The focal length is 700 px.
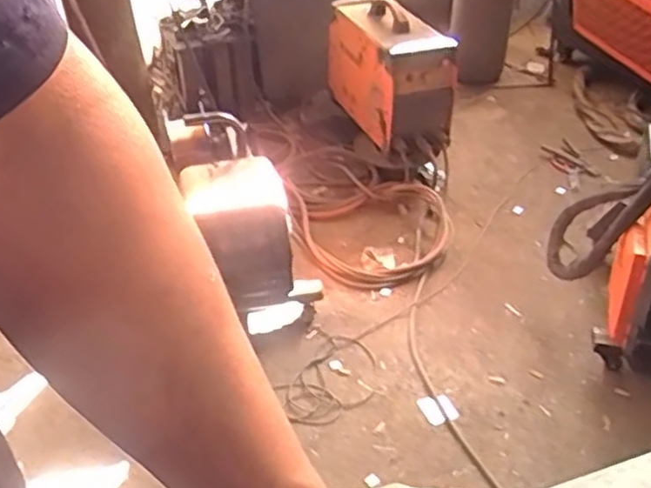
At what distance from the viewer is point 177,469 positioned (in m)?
0.32

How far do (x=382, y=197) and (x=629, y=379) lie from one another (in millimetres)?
964

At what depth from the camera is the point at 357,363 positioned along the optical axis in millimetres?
1723

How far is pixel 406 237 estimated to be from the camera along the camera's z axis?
2.20 m

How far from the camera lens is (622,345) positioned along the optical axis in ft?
5.38

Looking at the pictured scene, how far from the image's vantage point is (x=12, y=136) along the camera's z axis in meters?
0.24

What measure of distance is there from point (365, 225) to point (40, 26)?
2.02m

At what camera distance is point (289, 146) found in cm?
269.2

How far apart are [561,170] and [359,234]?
86.6 centimetres

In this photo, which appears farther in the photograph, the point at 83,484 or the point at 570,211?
the point at 570,211

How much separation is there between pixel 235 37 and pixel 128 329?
8.853 feet

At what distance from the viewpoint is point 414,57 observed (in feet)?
7.15

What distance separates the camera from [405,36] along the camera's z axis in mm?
2272

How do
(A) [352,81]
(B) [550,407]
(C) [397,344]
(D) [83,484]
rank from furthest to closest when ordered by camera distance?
(A) [352,81] → (C) [397,344] → (B) [550,407] → (D) [83,484]

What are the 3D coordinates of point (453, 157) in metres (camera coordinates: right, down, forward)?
(0.498, -0.339, 2.770)

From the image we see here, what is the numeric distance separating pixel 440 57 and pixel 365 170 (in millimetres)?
464

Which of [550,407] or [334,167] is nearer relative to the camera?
[550,407]

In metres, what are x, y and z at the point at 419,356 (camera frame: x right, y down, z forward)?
(0.230, 0.276, 1.722)

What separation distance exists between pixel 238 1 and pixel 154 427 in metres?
2.74

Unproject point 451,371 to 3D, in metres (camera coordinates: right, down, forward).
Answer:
(0.301, 0.306, 1.692)

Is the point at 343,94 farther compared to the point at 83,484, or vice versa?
the point at 343,94

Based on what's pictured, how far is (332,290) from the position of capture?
6.364ft

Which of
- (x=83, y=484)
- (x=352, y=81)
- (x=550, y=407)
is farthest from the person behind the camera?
(x=352, y=81)
